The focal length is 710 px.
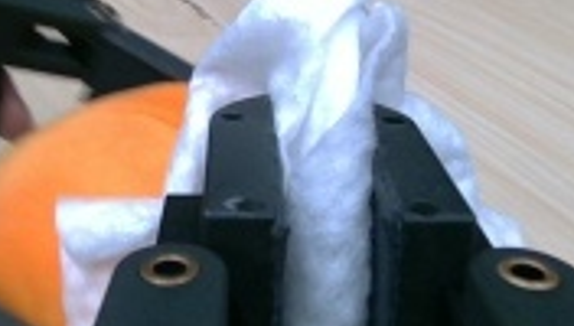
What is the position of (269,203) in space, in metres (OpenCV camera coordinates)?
(-0.002, 0.004, 0.074)

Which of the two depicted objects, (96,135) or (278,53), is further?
(96,135)

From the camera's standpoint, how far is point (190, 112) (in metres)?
0.11

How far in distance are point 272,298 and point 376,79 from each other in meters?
0.04

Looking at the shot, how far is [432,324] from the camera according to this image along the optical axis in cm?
7.7

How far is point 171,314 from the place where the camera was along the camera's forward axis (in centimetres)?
6.1

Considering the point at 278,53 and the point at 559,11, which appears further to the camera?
the point at 559,11

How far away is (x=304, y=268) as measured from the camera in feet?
0.28

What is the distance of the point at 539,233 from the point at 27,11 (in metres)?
0.21

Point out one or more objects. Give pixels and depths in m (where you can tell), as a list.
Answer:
- wipe (311, 24)
- ball (34, 187): 0.114 m

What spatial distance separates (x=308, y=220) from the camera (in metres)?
0.09

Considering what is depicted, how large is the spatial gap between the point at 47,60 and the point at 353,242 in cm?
11.5

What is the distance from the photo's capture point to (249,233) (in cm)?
7.2

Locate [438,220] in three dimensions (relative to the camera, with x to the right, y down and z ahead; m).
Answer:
(0.015, 0.006, 0.074)

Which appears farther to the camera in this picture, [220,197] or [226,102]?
[226,102]

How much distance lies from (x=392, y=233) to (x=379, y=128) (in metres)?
0.02

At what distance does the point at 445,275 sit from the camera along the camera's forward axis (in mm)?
75

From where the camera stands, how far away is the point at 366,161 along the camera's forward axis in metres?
0.09
